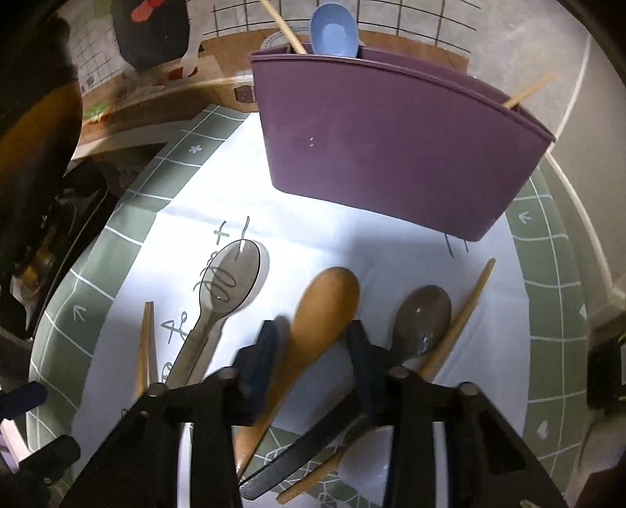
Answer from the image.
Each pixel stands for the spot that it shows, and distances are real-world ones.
The distance separating the spot at pixel (x=202, y=132) and the spot at pixel (x=256, y=366) is roughly 10.0 in.
The range from the camera to the spot at pixel (x=202, y=132) is 8.7 in.
The estimated depth of the spot at pixel (x=315, y=312) from the camera is 4.8 in.
As for the spot at pixel (x=295, y=157) and the spot at pixel (x=201, y=124), the farther away is the spot at pixel (x=201, y=124).
From where the picture was taken, the spot at pixel (x=433, y=136) is about 4.0 in away.
Looking through the camera, the spot at pixel (x=256, y=366) is about 3.4 in away.
